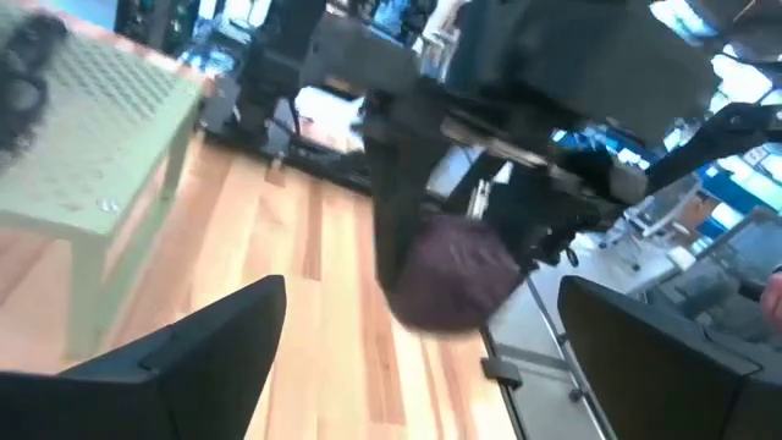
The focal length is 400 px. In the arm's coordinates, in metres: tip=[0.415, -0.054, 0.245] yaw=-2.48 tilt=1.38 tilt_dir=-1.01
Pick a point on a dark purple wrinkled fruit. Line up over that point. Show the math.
Dark purple wrinkled fruit: at (460, 279)
Spot straight below the gripper: below the image
Error right in the image ≈ 0.032 m
Error up in the image ≈ 0.049 m
Image right, in the arm's axes = (cos(yaw), sin(yaw)) = (cos(-2.48), sin(-2.48)) = (-0.789, -0.614)
Image up, in the arm's axes = (-sin(yaw), cos(yaw)) = (0.614, -0.789)
Move = error right × image right + error up × image up = 0.032 × (-0.789, -0.614) + 0.049 × (0.614, -0.789) = (0.005, -0.058) m
Goal = tip + move = (0.415, -0.054) + (0.005, -0.058) = (0.420, -0.112) m
Distance to move = √(0.005² + (-0.058)²) = 0.058 m
Lined up before moving (within 0.02 m)? 0.058 ≥ 0.02, so no
